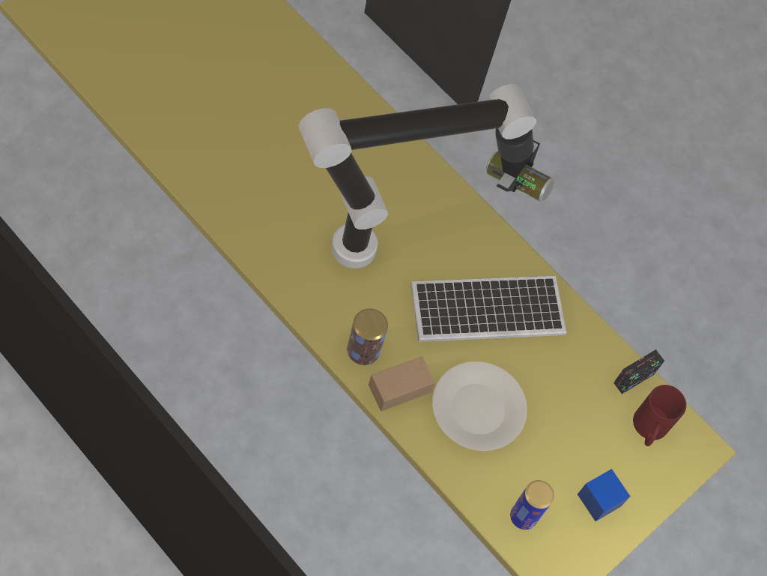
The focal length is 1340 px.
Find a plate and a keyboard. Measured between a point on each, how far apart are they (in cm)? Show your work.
Plate: pixel (479, 406), depth ≈ 259.5 cm
Keyboard: pixel (487, 308), depth ≈ 268.0 cm
Difference in the image plane ≈ 18.8 cm
Depth difference = 268.0 − 259.5 = 8.5 cm
Straight-line distance = √(difference in the image plane² + depth difference²) = √(18.8² + 8.5²) = 20.6 cm
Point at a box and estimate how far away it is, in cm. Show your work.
Position in the image: (638, 371)
Edges: (616, 385), (661, 357)
Size in the image = √((661 − 616)² + (385 − 357)²) = 53 px
True size ≈ 10.3 cm
Depth = focal length × true size / size in the image = 1340 × 10.3 / 53 = 260.4 cm
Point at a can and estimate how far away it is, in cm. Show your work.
Position in the image: (532, 505)
Edges: (519, 496), (544, 513)
Size in the image = √((544 − 519)² + (513 − 496)²) = 30 px
True size ≈ 5.3 cm
Depth = focal length × true size / size in the image = 1340 × 5.3 / 30 = 236.7 cm
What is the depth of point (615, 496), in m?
2.48
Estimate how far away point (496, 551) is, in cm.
247.1
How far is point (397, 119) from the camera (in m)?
2.34
